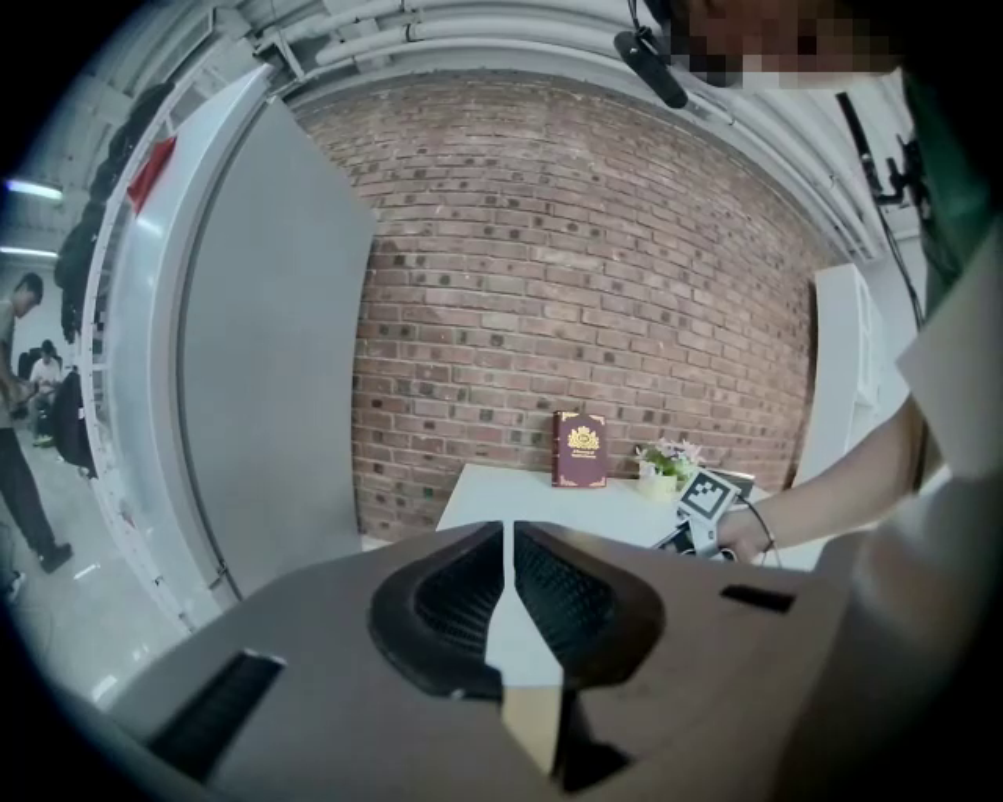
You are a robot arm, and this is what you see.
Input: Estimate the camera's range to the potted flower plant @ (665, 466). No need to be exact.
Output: 60 centimetres
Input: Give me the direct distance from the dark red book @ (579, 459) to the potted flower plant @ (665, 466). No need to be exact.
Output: 26 centimetres
